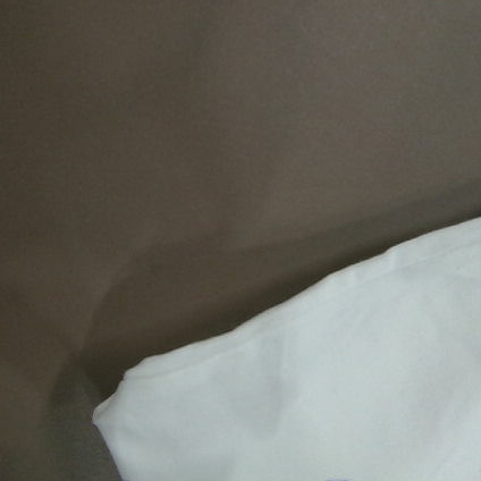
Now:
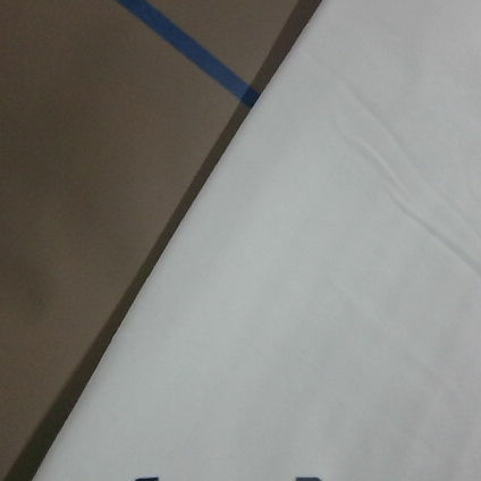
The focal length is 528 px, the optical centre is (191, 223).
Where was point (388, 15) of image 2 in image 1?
out of view
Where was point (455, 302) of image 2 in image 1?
out of view
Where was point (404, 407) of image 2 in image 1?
out of view
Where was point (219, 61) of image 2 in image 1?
out of view
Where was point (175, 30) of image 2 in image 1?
out of view
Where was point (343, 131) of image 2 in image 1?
out of view
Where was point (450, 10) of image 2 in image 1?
out of view
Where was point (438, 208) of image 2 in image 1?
out of view
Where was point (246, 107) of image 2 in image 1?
out of view
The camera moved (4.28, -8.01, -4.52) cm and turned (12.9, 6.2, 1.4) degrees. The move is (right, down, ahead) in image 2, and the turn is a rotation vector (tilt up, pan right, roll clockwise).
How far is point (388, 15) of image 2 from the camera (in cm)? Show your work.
In image 1: out of view, so can't triangulate
Estimated depth: about 30.5 cm
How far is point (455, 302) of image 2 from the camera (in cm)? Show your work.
In image 1: out of view, so can't triangulate
Estimated depth: about 31.2 cm
